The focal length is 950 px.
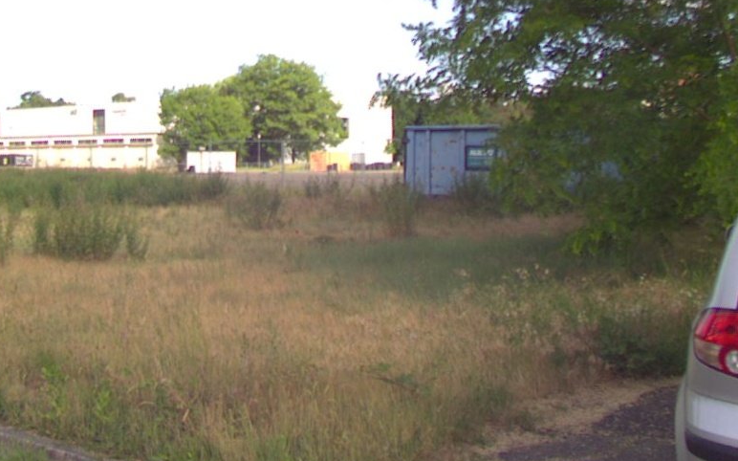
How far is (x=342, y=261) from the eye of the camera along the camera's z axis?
441 inches

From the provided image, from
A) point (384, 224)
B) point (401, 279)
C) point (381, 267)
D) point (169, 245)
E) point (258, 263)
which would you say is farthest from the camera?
point (384, 224)

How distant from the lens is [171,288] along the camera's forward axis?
31.6 ft

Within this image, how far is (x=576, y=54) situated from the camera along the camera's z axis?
349 inches

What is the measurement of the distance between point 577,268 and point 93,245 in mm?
6255

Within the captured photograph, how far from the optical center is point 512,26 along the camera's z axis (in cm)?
926

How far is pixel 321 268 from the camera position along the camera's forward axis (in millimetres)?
10748

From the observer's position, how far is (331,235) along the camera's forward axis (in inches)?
576

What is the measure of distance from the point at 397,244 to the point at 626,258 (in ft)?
12.3

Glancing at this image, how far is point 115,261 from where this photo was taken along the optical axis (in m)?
12.2

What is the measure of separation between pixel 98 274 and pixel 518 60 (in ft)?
18.3

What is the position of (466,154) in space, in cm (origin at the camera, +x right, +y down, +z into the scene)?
(189, -149, 1970)

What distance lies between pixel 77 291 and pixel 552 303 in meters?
4.64

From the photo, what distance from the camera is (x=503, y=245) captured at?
11.1 m

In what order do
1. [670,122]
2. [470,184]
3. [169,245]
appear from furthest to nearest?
1. [470,184]
2. [169,245]
3. [670,122]

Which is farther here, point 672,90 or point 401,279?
point 401,279

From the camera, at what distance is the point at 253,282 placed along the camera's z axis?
1002 cm

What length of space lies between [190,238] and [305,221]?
2.90 meters

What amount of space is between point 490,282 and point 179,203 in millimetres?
13215

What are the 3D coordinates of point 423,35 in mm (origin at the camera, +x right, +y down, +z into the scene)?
(510, -1807, 9220)

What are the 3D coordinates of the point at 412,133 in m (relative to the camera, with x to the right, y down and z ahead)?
(0.85, -1.95, 20.14)

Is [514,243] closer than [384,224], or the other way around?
[514,243]

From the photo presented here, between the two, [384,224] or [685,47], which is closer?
[685,47]
